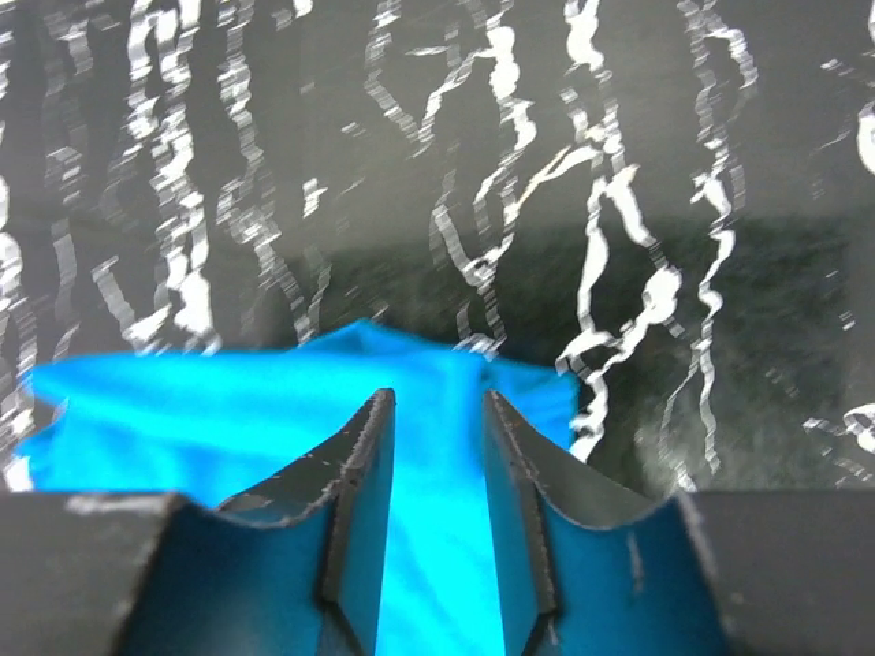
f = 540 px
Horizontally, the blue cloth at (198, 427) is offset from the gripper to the left.
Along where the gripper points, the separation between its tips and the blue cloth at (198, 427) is 2.9 centimeters.
